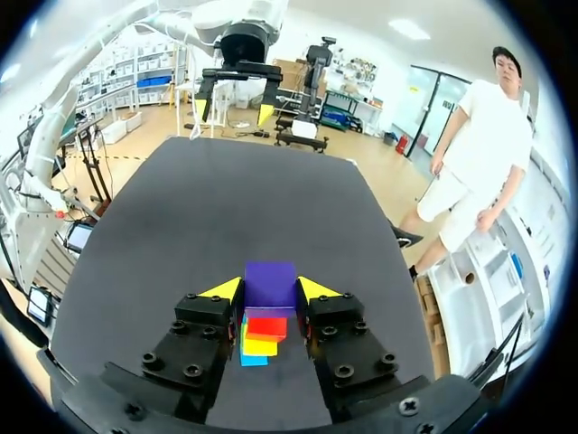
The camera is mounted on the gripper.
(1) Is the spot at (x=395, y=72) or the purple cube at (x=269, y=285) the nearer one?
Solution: The purple cube at (x=269, y=285)
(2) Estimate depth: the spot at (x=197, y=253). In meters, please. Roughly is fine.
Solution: 0.29 meters
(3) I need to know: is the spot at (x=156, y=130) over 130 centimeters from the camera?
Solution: Yes
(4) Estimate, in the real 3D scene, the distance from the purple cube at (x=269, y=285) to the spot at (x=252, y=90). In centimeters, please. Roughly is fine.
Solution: 431 centimeters
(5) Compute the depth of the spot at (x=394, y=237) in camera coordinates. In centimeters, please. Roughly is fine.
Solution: 41 centimeters
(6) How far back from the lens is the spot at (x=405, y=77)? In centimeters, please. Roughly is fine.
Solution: 306 centimeters
